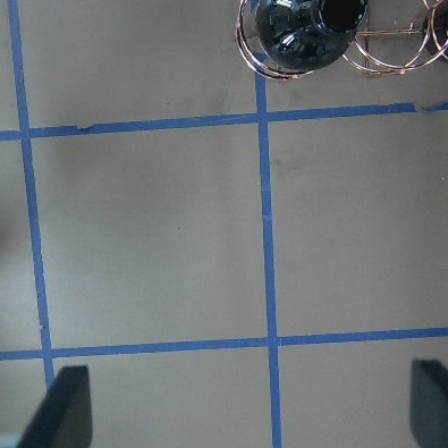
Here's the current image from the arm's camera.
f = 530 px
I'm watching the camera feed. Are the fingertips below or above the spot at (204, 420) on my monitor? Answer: above
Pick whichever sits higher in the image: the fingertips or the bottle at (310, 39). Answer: the bottle at (310, 39)
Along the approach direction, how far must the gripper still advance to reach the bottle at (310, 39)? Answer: about 20.8 centimetres
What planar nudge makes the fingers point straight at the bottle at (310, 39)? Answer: right: 5.6 centimetres, up: 13.0 centimetres
